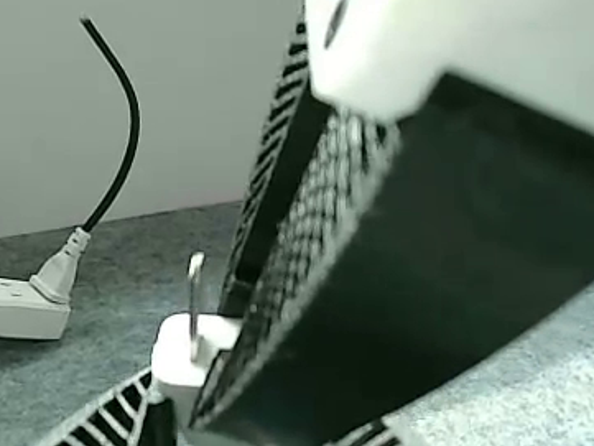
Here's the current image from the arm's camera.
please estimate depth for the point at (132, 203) Approx. 530 mm
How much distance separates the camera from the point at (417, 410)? Approx. 369 mm
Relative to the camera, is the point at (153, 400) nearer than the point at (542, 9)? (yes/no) No
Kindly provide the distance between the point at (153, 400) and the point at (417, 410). Approx. 277 mm
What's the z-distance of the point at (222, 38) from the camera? Approx. 526 mm
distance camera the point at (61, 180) Approx. 488 mm
